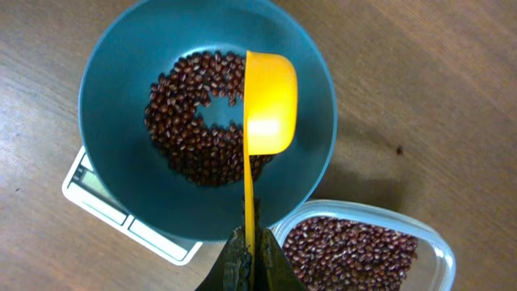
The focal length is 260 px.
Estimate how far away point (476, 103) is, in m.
0.27
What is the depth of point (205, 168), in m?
0.23
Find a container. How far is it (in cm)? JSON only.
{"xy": [440, 265], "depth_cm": 22.8}
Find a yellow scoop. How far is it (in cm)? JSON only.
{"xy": [270, 76], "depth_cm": 13.9}
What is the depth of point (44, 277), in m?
0.30
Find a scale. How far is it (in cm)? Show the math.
Location: (85, 192)
Edge pixels: (70, 168), (186, 263)
Span in pixels = sqrt((186 - 70)^2 + (263 - 168)^2) = 150 px
Physical span: about 15.4 cm
Distance = focal length * physical span / span in pixels = 260 * 15.4 / 150 = 26.7 cm
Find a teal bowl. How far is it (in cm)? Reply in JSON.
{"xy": [166, 28], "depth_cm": 18.7}
